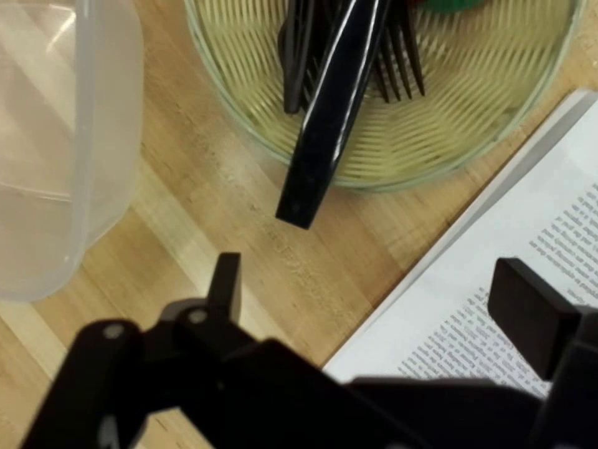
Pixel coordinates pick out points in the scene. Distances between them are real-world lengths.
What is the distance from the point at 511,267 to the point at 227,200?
0.537 feet

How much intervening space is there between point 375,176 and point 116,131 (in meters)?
0.145

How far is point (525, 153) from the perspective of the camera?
234 mm

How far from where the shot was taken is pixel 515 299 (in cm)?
14.6

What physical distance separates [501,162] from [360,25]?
108 mm

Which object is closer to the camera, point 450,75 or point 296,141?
point 296,141

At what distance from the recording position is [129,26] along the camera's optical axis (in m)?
0.253

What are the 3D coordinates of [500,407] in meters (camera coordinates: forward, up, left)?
(0.089, -0.035, -0.039)

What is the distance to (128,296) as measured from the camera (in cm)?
29.1

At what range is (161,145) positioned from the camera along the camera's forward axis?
26.8cm

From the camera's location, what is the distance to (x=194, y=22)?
0.653ft

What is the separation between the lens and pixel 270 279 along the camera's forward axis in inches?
10.69

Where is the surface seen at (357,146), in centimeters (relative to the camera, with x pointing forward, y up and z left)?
(21.4, 3.7, -2.7)

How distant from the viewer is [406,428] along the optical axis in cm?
7.3

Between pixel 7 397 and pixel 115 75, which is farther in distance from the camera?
pixel 7 397

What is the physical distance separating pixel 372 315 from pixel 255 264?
2.92 inches

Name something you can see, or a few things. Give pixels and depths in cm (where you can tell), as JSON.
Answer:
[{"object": "clear plastic tub", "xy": [113, 94]}, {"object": "wooden table", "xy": [259, 249], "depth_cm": 26.9}, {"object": "woven basket", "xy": [415, 147], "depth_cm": 20.7}, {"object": "fork", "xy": [399, 18], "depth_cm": 21.1}, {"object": "long black handle", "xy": [329, 118], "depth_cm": 18.8}]

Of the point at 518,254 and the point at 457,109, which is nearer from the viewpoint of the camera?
the point at 457,109
